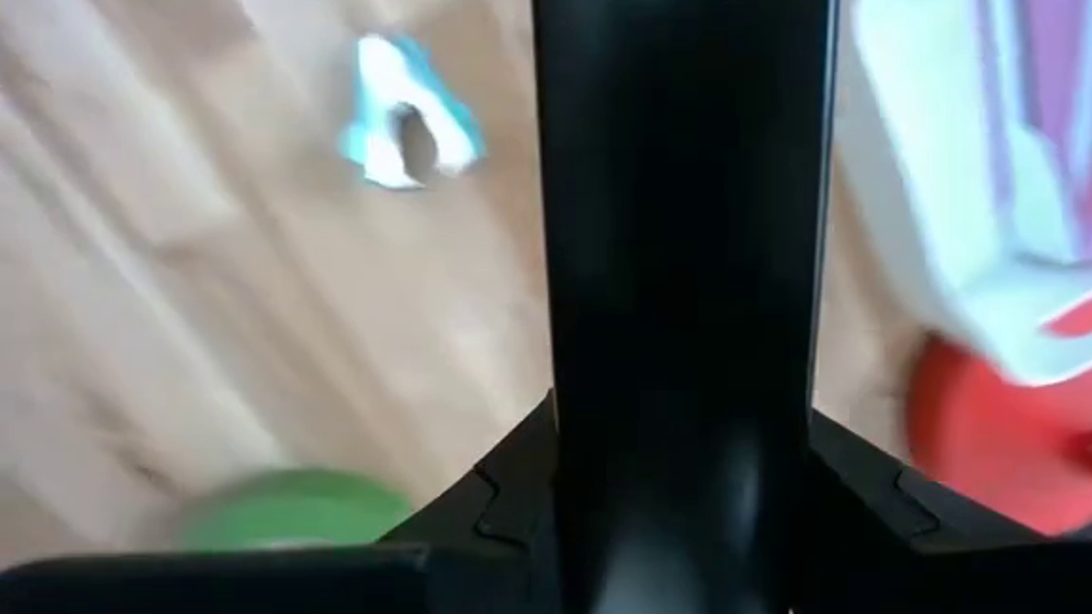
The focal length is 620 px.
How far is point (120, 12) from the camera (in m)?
0.220
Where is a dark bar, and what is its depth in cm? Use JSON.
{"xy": [685, 50], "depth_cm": 5.6}
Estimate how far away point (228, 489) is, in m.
0.269
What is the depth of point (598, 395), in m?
0.067
